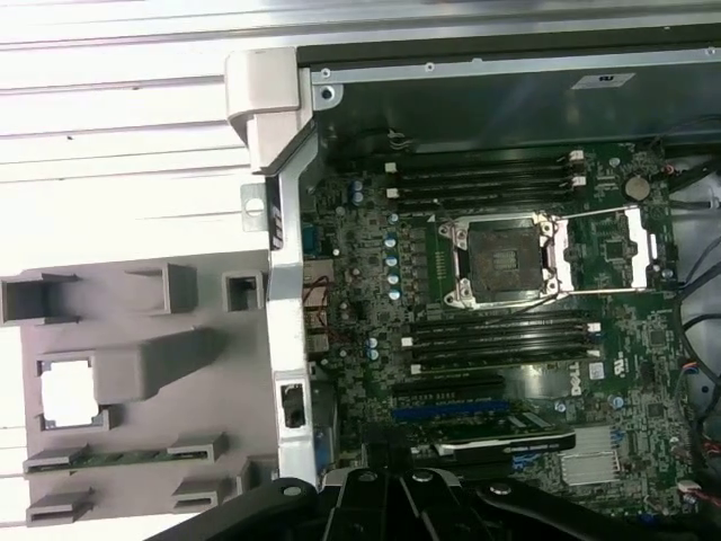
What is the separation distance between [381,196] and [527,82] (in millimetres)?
150

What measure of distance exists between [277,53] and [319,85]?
0.024 m

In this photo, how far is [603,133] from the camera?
349 mm

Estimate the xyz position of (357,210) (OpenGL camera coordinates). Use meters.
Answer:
(-0.002, 0.053, -0.361)

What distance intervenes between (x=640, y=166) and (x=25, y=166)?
1.699ft

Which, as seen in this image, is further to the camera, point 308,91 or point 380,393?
point 380,393

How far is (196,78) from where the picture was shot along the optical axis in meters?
0.379

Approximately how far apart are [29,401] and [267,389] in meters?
0.194

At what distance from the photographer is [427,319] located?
35.8cm

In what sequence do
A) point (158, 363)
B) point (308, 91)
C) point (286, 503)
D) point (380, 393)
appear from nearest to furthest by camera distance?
point (286, 503) < point (308, 91) < point (158, 363) < point (380, 393)

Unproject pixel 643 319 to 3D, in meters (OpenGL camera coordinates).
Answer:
(0.233, -0.036, -0.362)

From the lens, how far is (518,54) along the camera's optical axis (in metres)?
0.214

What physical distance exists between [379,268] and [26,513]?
12.85 inches

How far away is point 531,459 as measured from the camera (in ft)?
1.153

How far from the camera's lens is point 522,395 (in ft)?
1.174

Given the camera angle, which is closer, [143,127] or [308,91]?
[308,91]

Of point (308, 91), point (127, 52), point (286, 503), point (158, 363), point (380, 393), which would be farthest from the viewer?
point (127, 52)

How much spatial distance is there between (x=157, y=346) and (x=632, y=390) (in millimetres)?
358

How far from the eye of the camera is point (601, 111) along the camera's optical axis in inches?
11.79

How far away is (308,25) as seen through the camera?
0.382m

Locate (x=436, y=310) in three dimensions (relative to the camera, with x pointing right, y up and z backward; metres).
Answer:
(0.061, -0.028, -0.359)

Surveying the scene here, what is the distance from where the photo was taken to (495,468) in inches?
13.71

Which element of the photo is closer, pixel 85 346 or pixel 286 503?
pixel 286 503
